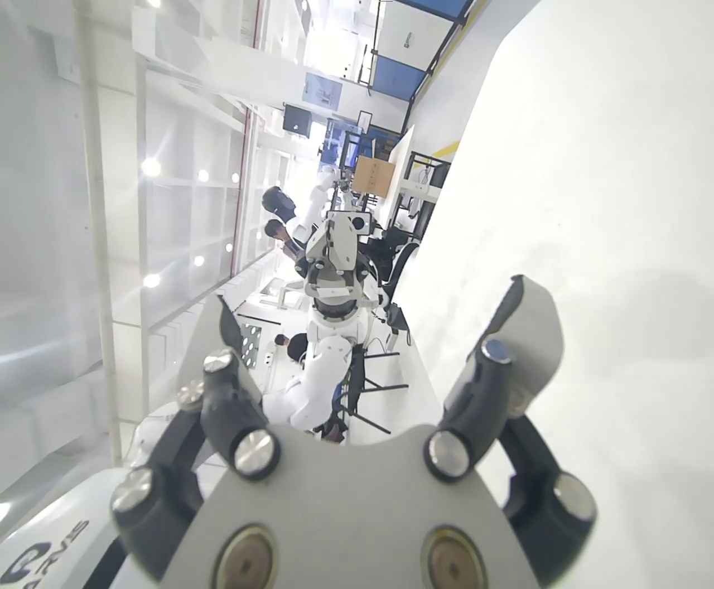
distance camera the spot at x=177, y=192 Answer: 400.8 centimeters
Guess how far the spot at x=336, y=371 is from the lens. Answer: 43.2 centimeters
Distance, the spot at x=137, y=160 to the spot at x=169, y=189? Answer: 93.4 centimeters
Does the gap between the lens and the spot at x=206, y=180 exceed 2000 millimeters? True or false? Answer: True
